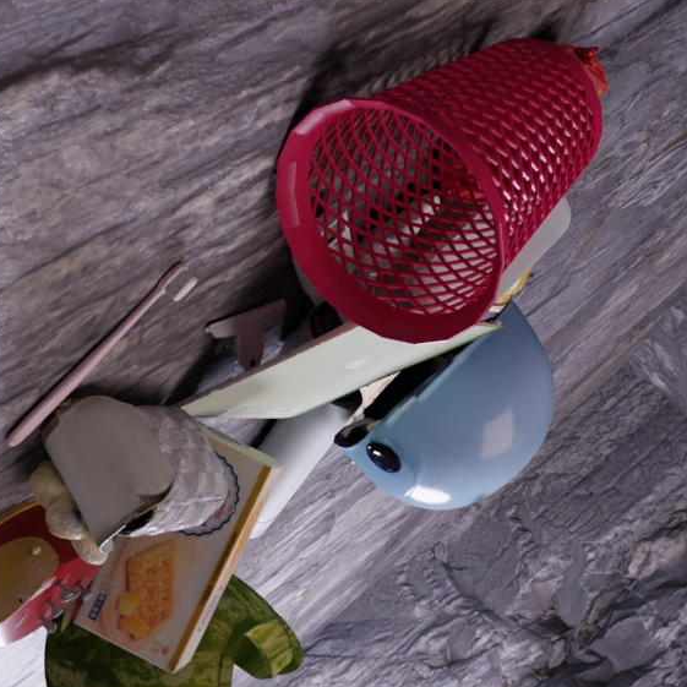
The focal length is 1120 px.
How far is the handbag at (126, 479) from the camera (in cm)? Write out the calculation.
Opposite edges: (55, 467), (227, 467)
Real span across the line of sight ≈ 13.7 cm
Apparent span = 227 - 55 = 172 px
Distance from the camera = focal length * real span / apparent span = 1120 * 13.7 / 172 = 89.2 cm
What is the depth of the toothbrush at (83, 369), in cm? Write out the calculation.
Opposite edges: (8, 447), (188, 267)
Real span across the line of sight ≈ 18.2 cm
Apparent span = sqrt((188 - 8)^2 + (447 - 267)^2) = 255 px
Distance from the camera = focal length * real span / apparent span = 1120 * 18.2 / 255 = 79.9 cm
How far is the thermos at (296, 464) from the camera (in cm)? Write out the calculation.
Opposite edges: (359, 391), (249, 537)
Real span across the line of sight ≈ 20.6 cm
Apparent span = sqrt((359 - 249)^2 + (537 - 391)^2) = 183 px
Distance from the camera = focal length * real span / apparent span = 1120 * 20.6 / 183 = 126.1 cm
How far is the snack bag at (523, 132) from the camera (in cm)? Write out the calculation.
Opposite edges: (416, 88), (607, 87)
Real span across the line of sight ≈ 17.1 cm
Apparent span = sqrt((607 - 416)^2 + (88 - 87)^2) = 191 px
Distance from the camera = focal length * real span / apparent span = 1120 * 17.1 / 191 = 100.3 cm
